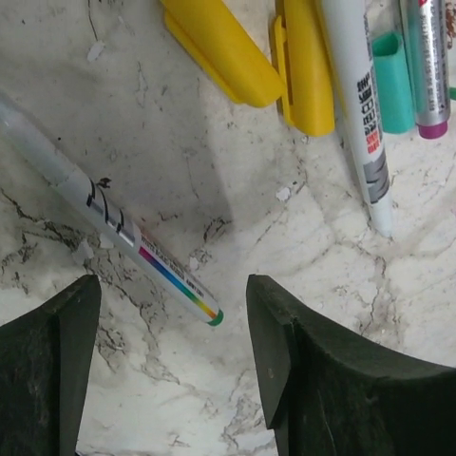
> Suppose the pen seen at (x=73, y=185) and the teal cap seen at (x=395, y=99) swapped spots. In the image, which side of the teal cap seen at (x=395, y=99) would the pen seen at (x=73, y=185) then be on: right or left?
right
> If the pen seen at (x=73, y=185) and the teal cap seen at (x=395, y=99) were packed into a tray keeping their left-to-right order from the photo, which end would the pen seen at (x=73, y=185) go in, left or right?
left
